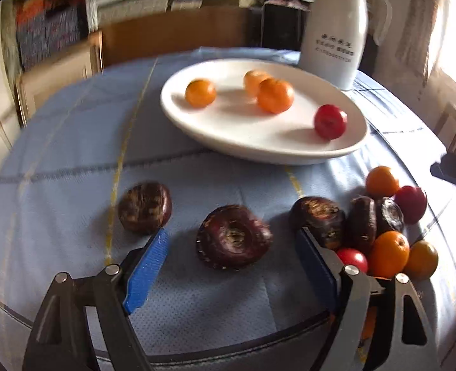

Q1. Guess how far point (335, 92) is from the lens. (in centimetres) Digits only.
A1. 24.1

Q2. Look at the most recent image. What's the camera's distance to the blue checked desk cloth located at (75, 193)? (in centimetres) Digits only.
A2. 14.6

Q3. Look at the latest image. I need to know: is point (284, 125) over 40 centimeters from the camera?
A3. no

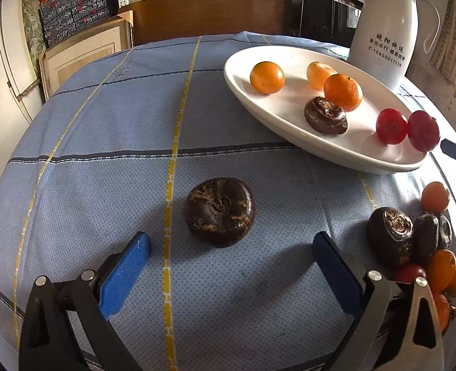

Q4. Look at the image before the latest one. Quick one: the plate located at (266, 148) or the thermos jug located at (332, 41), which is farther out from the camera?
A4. thermos jug

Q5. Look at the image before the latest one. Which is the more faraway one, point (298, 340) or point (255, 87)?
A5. point (255, 87)

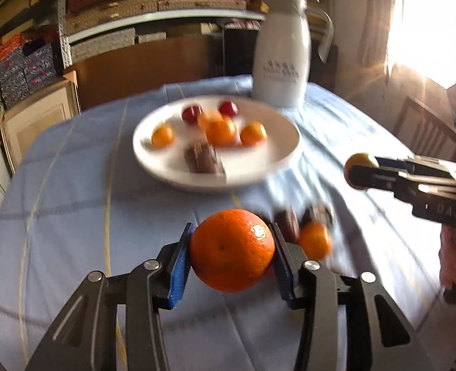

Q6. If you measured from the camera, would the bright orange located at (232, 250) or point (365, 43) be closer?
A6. bright orange located at (232, 250)

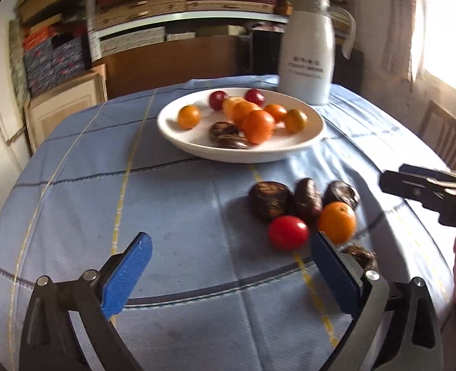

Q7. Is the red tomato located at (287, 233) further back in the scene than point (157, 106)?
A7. no

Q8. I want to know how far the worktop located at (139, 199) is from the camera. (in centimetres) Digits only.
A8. 19.6

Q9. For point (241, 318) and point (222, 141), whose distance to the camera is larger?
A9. point (222, 141)

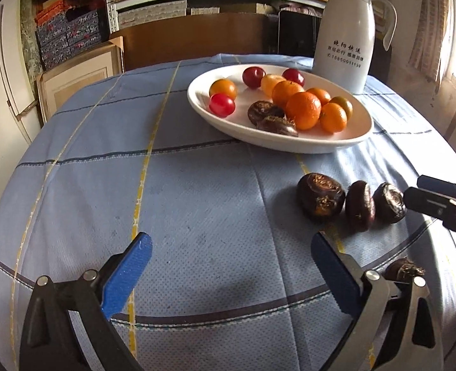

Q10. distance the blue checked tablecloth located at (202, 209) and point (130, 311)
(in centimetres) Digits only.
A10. 9.6

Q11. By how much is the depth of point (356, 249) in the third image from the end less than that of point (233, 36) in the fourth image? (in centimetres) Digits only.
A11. 71.6

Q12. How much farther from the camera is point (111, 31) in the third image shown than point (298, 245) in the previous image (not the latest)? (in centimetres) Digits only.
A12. 53.1

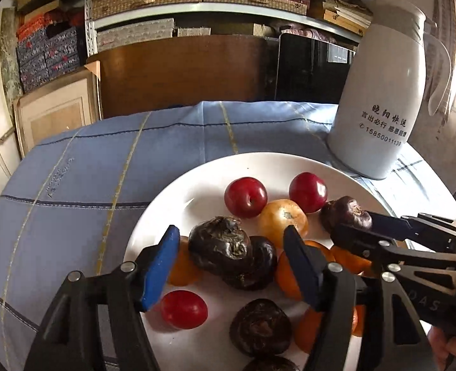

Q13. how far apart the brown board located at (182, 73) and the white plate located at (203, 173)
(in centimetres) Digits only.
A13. 79.1

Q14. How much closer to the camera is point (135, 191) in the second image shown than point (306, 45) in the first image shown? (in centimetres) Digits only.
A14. 17.6

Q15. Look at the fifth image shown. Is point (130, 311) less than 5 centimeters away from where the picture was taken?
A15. no

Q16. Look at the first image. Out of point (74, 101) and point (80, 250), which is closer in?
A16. point (80, 250)

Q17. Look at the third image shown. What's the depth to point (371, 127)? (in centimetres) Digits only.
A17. 38.2

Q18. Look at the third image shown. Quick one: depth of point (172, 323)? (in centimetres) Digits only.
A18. 12.9

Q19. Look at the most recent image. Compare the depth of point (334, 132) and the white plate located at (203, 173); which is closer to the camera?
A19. white plate located at (203, 173)

